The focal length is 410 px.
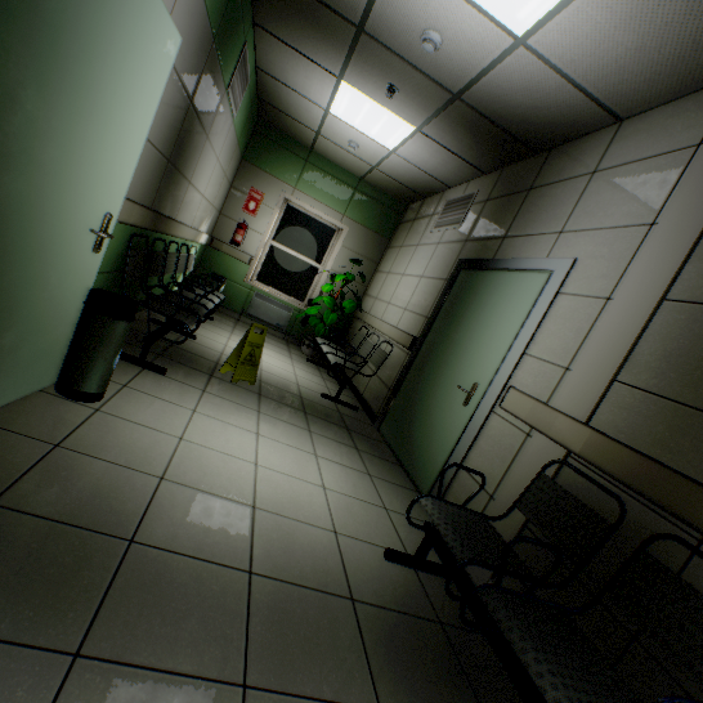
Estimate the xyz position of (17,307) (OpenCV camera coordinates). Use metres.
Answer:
(-1.46, -0.19, 1.78)

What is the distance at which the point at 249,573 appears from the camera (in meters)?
1.71

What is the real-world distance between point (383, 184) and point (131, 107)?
5.89m

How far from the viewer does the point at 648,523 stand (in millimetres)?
1822

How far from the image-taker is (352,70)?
4.31m

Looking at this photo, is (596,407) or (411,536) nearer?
(596,407)

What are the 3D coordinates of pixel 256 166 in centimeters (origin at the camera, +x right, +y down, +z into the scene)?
(-166, -319, 735)

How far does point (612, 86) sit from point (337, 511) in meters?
3.40

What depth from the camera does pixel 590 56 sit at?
279 cm

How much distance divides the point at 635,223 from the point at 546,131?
61.9 inches

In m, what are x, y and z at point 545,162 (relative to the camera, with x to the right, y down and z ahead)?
(1.81, -1.75, 4.00)

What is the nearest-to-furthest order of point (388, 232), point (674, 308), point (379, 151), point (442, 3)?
point (674, 308) → point (442, 3) → point (379, 151) → point (388, 232)

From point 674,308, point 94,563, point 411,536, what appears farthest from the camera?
point 411,536

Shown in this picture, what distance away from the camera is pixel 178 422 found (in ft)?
8.93

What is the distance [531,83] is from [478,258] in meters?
1.55

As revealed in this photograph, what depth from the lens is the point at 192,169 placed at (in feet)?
14.5

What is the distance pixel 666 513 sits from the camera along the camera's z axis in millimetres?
1777

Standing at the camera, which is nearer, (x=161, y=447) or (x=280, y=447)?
(x=161, y=447)

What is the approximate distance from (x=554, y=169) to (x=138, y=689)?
4.44 metres

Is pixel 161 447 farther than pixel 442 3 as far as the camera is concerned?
No

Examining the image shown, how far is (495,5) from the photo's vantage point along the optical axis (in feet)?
9.10

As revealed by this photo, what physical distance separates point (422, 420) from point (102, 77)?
10.9 feet

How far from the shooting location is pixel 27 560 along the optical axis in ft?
4.29
